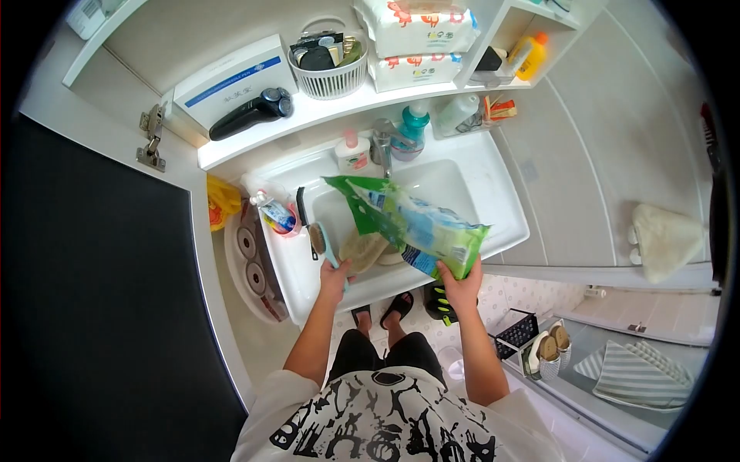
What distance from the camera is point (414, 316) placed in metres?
1.44

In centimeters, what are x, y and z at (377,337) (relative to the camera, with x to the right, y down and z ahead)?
(8.3, 71.2, 140.0)

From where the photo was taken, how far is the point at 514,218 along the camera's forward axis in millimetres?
677

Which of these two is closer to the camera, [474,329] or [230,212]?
[474,329]

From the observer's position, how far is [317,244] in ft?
2.04

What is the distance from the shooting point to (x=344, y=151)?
609mm

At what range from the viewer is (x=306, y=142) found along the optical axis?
622 mm

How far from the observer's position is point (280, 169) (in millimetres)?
655

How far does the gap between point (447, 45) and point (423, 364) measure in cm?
77.6

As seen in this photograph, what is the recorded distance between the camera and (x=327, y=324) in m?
0.52

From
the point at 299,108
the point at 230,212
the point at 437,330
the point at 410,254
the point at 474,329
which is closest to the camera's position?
the point at 299,108

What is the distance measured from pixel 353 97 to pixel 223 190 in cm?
52.8

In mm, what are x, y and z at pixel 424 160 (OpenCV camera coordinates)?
(203, -218, 763)

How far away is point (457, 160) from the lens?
0.74 meters

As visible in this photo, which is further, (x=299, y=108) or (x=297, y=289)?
(x=297, y=289)

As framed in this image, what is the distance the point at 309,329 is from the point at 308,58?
20.63 inches

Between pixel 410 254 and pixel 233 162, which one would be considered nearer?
pixel 410 254

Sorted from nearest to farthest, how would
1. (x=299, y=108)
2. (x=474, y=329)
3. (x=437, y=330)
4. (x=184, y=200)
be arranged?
(x=184, y=200)
(x=299, y=108)
(x=474, y=329)
(x=437, y=330)

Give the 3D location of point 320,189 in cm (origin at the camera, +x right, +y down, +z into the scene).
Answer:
(-13.7, -11.2, 72.8)

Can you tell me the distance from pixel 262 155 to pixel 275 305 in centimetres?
54.6

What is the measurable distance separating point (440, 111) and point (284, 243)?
59.3cm

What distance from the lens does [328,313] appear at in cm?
54.4

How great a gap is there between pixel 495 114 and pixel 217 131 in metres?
0.76
